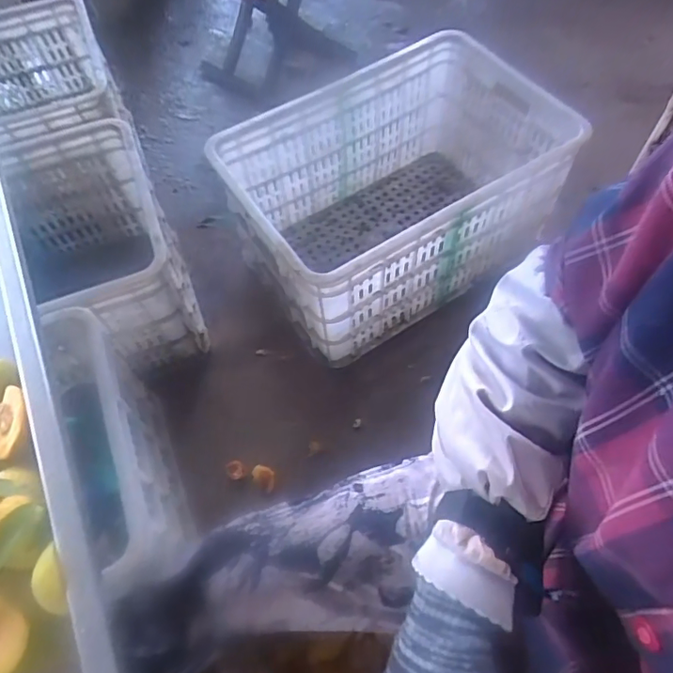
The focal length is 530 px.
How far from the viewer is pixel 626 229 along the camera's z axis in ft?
0.887

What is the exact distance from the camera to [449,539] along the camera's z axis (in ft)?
1.054

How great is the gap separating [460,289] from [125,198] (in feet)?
2.174

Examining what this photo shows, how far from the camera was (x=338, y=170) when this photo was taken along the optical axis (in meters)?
1.046

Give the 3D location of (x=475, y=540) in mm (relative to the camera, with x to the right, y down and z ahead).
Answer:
(83, 122, 315)

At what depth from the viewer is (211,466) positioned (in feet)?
2.703

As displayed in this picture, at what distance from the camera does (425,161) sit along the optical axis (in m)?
1.050

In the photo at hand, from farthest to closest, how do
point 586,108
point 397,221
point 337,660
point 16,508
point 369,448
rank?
point 586,108, point 397,221, point 369,448, point 337,660, point 16,508

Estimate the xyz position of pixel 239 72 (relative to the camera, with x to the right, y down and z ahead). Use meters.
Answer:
(-0.263, -0.713, 1.423)

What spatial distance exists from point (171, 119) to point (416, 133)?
643 mm

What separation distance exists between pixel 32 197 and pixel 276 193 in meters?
0.441

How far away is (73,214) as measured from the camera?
1005 mm

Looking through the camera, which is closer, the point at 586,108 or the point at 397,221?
the point at 397,221

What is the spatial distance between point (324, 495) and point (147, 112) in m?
1.183

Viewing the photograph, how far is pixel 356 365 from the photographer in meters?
0.934

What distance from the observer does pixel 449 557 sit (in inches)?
12.47

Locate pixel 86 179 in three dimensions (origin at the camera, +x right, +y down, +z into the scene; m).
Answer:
(-0.457, -0.287, 0.960)

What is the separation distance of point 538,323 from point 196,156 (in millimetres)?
1099

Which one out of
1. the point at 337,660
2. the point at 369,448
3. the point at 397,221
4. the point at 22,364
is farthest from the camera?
the point at 397,221

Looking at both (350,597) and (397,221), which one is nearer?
(350,597)

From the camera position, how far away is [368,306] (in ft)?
2.748

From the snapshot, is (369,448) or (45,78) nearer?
(369,448)

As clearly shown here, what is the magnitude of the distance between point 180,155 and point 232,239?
11.64 inches
